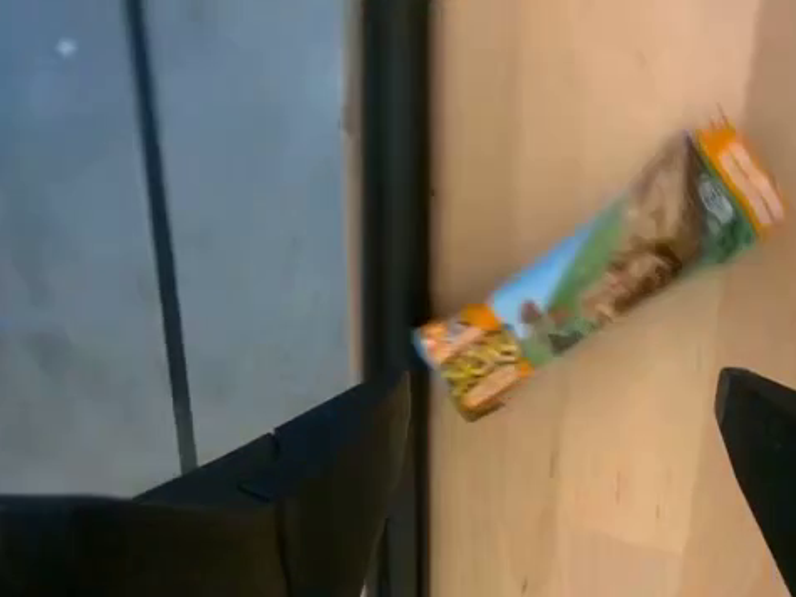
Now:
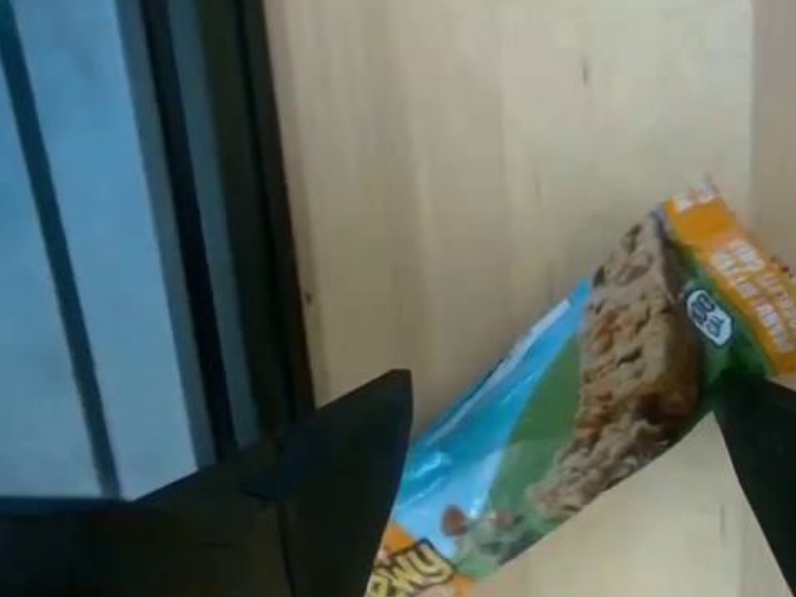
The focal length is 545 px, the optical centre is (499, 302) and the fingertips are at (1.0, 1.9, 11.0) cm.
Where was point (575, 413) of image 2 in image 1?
[615, 245]
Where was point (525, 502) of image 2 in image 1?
[576, 304]
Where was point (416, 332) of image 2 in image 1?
[511, 218]
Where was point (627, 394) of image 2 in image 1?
[650, 238]
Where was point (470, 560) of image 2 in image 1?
[533, 346]
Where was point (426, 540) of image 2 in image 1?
[507, 325]
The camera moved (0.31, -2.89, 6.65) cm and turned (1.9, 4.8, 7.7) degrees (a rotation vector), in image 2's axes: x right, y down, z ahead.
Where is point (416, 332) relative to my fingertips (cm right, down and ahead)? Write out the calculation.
In image 1: (511, 218)
Lens distortion: small
Corrected for the turn = (511, 218) rotated by (-1.9, -4.8, -7.7) degrees = (455, 238)
Parallax in y = 238 - 332 = -94 px
Pixels from centre = 238 - 302 = -64 px
Depth = (focal length * move down - pixels from centre * move ahead) / parallax = (545 * (-2.89) - (-64) * 6.65) / (-94) = (-1575.05 - (-425.6)) / (-94) = -1149.45 / (-94) = 12.2 cm
Right of the camera = (x - centre x) * depth / focal length = (416 - 499) * 12.2 / 545 = -1.9 cm
Down from the camera = (y - centre y) * depth / focal length = (332 - 302) * 12.2 / 545 = 0.7 cm
Offset = (right, down, depth) - fingertips = (-1.9, 0.7, 12.2) - (1.0, 1.9, 11.0) = (-2.9, -1.2, 1.2) cm
Would closing now pinch that exact spot? no
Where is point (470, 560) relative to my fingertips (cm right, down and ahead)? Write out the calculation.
In image 1: (533, 346)
Lens distortion: small
Corrected for the turn = (533, 346) rotated by (-1.9, -4.8, -7.7) degrees = (494, 362)
Parallax in y = 362 - 560 = -198 px
Pixels from centre = 362 - 302 = 60 px
Depth = (focal length * move down - pixels from centre * move ahead) / parallax = (545 * (-2.89) - 60 * 6.65) / (-198) = (-1575.05 - 399) / (-198) = -1974.05 / (-198) = 10.0 cm
Right of the camera = (x - centre x) * depth / focal length = (470 - 499) * 10.0 / 545 = -0.5 cm
Down from the camera = (y - centre y) * depth / focal length = (560 - 302) * 10.0 / 545 = 4.7 cm
Offset = (right, down, depth) - fingertips = (-0.5, 4.7, 10.0) - (1.0, 1.9, 11.0) = (-1.5, 2.8, -1.0) cm
Would closing now pinch that exact spot? no
